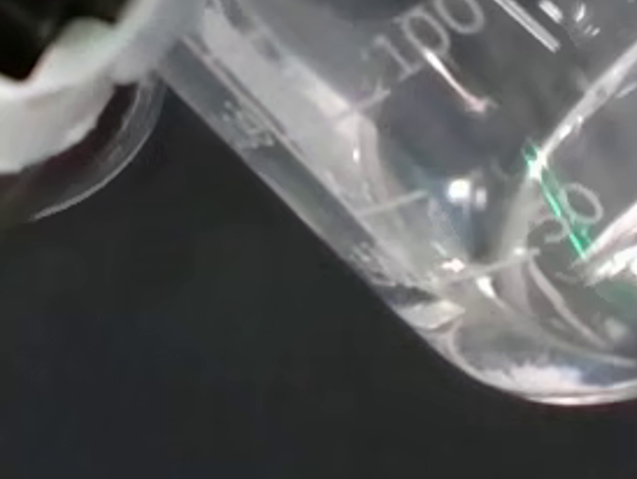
the spot at (191,277) camera depth:
248 millimeters
the spot at (394,363) z-depth:
242 millimeters
3D distance between the spot at (359,424) and the spot at (263,205):
43 millimeters
distance from camera to the spot at (635,412):
239 millimeters
the spot at (136,166) z-depth:
255 millimeters
the spot at (359,424) camera distance:
238 millimeters
distance between the spot at (394,363) and the spot at (170,422):
39 millimeters
